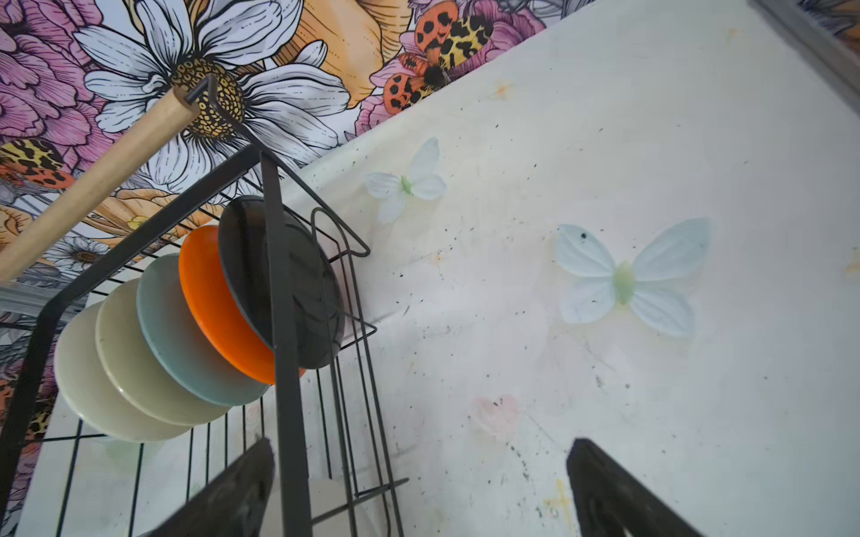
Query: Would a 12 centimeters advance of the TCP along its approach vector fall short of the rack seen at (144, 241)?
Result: yes
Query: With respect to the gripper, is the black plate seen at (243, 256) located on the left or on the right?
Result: Left, as far as I can tell.
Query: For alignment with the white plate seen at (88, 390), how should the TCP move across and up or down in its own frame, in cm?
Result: Move 26.3 centimeters left and 9.0 centimeters down.
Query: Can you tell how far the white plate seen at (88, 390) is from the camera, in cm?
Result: I'd estimate 23.9 centimeters.
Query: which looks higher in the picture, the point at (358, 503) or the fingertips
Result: The fingertips are higher in the picture.
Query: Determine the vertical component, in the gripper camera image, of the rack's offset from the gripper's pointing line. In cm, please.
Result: About 0.3 centimeters up.
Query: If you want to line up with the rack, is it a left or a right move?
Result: Left, I think.
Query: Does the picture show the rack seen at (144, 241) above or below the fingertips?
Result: The rack seen at (144, 241) appears above the fingertips in the picture.
